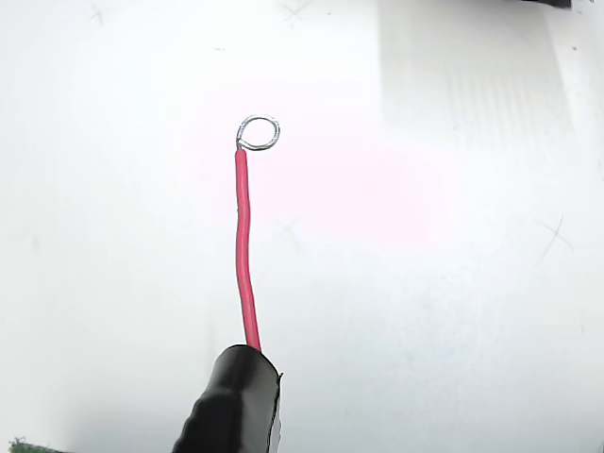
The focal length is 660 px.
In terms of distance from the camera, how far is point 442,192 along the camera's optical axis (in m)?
0.263

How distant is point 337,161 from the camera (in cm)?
27.0

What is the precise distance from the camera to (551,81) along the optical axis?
290 millimetres

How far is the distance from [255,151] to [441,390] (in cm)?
12.5

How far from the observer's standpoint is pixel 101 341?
0.237 metres

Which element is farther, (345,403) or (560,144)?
(560,144)

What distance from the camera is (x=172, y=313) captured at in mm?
242

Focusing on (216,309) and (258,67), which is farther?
(258,67)

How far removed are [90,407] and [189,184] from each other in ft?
0.334

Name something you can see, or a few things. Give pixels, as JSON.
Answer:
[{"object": "black sleeve", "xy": [236, 401]}, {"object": "red wire", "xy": [244, 254]}, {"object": "silver ring terminal", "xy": [260, 133]}]

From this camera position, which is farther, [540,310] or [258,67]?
[258,67]

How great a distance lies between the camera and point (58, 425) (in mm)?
221

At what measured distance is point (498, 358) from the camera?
0.761ft

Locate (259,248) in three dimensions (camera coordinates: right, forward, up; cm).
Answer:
(-2.4, 25.3, -0.8)

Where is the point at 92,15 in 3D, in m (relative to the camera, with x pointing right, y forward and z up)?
(-0.124, 0.316, 0.117)

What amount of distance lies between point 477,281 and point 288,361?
0.079m

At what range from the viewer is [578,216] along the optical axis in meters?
0.258

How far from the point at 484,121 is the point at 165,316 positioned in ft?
0.525
